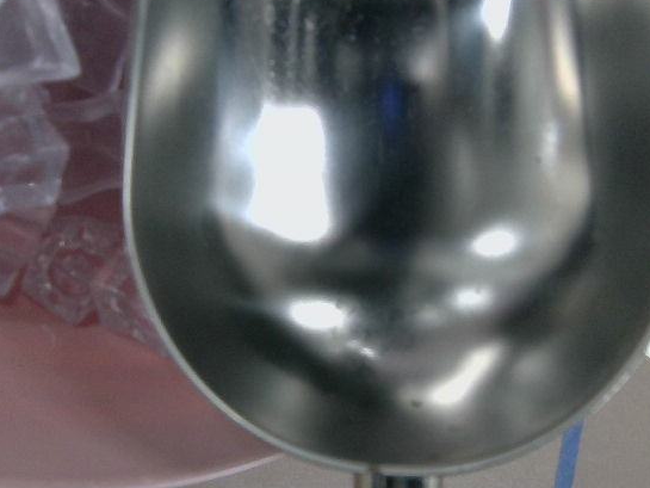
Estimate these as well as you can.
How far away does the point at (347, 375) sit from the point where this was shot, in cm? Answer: 11 centimetres
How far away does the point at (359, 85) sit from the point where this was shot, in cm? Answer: 12 centimetres
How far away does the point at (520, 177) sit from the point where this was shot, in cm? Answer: 11 centimetres
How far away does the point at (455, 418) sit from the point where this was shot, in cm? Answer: 10 centimetres
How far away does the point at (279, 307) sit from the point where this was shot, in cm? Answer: 11 centimetres
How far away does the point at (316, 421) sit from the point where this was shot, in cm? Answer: 10 centimetres
